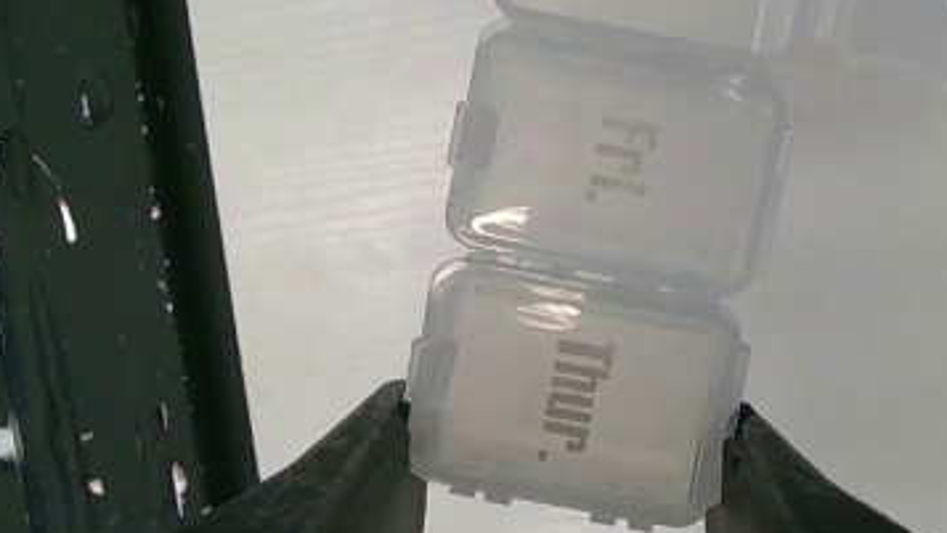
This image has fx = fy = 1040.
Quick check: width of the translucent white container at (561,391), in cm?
About 2.8 centimetres
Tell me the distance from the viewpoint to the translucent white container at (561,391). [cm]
About 12.8 centimetres
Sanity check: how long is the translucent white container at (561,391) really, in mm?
About 40 millimetres
